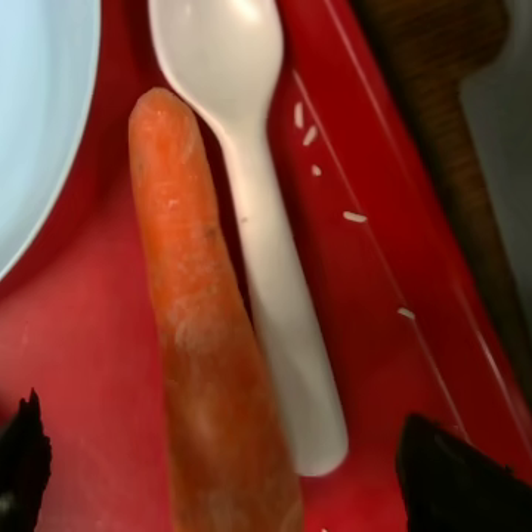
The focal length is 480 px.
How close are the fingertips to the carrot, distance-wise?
2.5 cm.
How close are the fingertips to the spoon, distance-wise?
9.6 cm.
